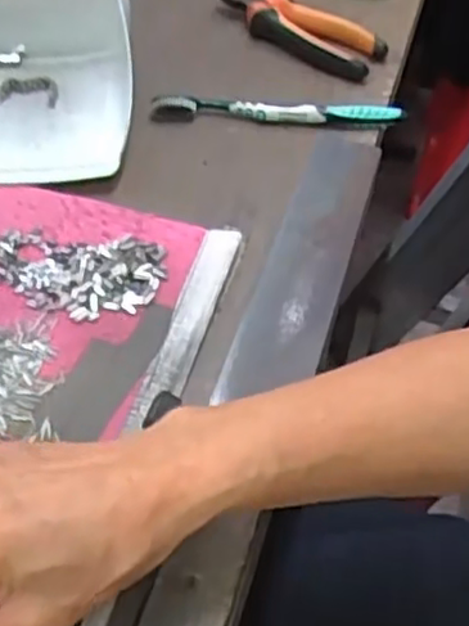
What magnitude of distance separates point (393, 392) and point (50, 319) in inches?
7.78

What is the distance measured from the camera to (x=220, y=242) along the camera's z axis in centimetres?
49.3

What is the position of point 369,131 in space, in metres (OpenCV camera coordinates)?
(0.100, -0.135, 0.582)

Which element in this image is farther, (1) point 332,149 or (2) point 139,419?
(1) point 332,149

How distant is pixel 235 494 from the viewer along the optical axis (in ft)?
1.091

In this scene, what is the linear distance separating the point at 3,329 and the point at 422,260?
729 millimetres

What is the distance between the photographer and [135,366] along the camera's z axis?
1.448 ft

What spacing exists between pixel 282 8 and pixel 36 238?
0.306 m

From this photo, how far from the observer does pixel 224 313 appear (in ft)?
1.560

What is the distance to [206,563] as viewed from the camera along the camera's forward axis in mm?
391

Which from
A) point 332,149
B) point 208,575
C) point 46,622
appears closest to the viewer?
point 46,622

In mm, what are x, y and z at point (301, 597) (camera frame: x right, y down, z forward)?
(39, 162, 486)

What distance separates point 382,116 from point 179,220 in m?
0.184

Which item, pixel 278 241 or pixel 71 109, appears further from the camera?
pixel 71 109

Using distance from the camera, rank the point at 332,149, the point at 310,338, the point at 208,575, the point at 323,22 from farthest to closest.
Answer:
the point at 323,22 > the point at 332,149 > the point at 310,338 > the point at 208,575

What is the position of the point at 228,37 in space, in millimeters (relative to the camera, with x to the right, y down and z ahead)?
(-6, -231, 652)

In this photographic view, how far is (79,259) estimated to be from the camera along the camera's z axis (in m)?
0.474

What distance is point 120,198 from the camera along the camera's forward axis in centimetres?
52.3

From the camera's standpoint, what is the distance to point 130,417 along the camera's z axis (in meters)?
0.424

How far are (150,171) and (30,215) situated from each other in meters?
0.087

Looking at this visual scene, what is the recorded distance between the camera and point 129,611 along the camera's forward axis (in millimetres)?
354

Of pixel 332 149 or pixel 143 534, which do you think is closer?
pixel 143 534

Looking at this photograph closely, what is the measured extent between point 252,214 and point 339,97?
0.153 metres
